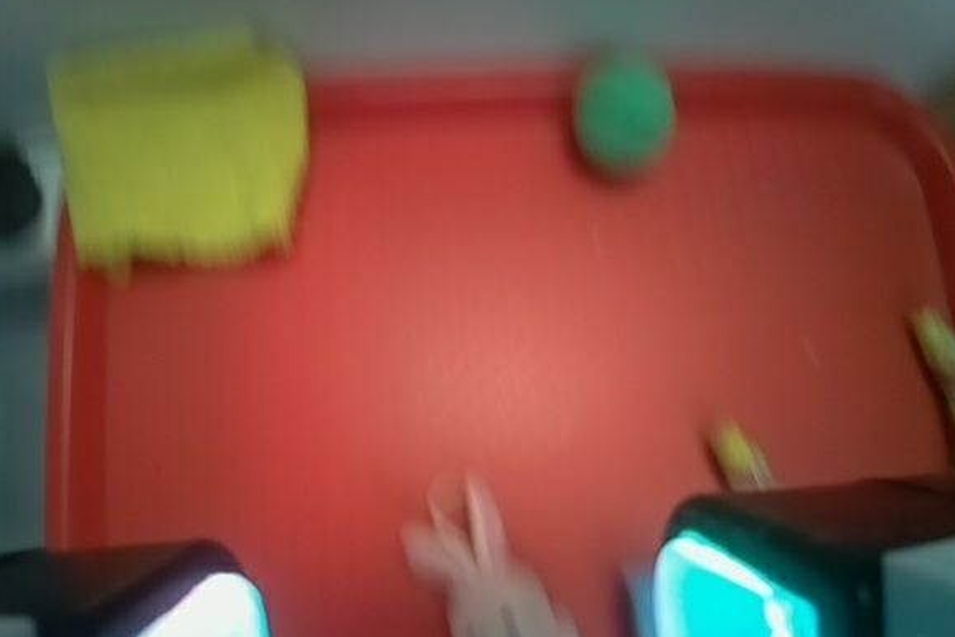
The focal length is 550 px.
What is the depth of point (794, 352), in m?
0.23
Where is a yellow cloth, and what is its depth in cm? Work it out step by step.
Pixel: (177, 146)
Edges: (63, 172), (307, 133)
Apparent size = √((307 - 63)² + (172 - 133)²) = 247 px
True size ≈ 10.2 cm
Depth = focal length × true size / apparent size = 550 × 10.2 / 247 = 22.7 cm
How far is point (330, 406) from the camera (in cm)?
22.2
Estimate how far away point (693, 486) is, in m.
0.22
